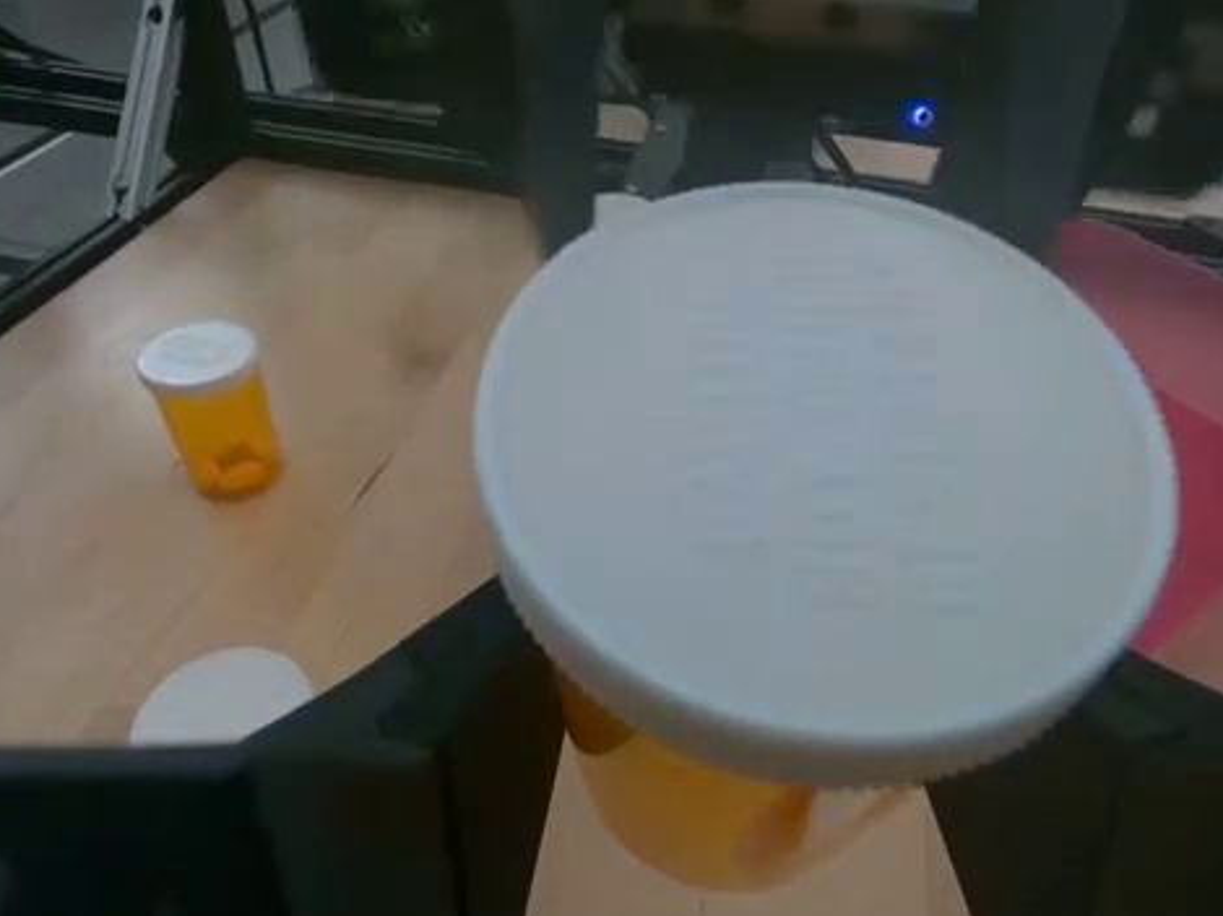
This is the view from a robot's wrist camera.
Give me the width of the white cap at (828, 474), please. Give it in cm. Round it. Just the number. 4
Looking at this photo, what's the depth of the white cap at (828, 474)? Give it in cm. Round it. Just the number. 5
